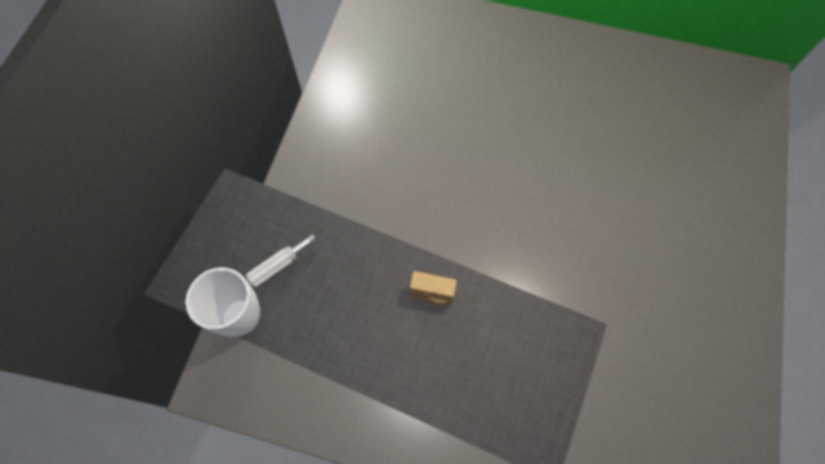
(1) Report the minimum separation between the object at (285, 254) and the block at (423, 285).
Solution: Approx. 6 inches.
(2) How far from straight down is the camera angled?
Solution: Approx. 23 deg.
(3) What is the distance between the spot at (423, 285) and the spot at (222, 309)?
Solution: Approx. 11 inches.
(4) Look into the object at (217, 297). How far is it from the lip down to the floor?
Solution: Approx. 4 inches.
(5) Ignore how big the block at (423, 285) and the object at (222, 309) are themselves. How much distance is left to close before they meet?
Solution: Approx. 8 inches.
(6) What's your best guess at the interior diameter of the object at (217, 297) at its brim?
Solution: Approx. 3 inches.
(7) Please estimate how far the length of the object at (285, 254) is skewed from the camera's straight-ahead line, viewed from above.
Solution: Approx. 52 deg.
